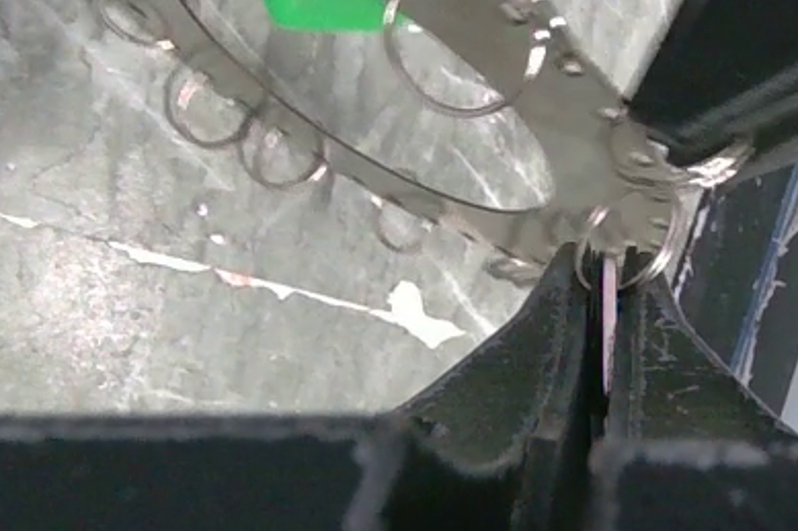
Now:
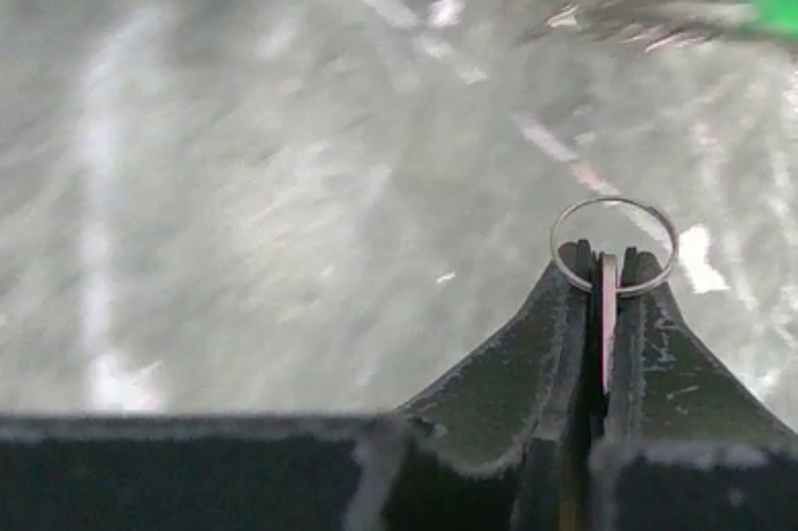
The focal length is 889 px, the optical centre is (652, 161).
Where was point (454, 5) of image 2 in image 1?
out of view
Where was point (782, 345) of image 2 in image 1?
hidden
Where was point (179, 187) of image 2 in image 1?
out of view
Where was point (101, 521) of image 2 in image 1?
on the gripper
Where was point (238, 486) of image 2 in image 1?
on the gripper
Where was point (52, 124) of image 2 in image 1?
out of view
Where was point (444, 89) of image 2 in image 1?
out of view
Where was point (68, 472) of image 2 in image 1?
on the gripper
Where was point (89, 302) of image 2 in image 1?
out of view
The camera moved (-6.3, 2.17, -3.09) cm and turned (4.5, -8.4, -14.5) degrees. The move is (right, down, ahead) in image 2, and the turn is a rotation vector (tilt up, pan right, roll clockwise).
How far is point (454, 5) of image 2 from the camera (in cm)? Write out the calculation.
In image 1: out of view, so can't triangulate
Depth ≈ 23.6 cm
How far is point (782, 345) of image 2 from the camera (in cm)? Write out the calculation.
In image 1: hidden, so can't triangulate
Depth ≈ 36.1 cm
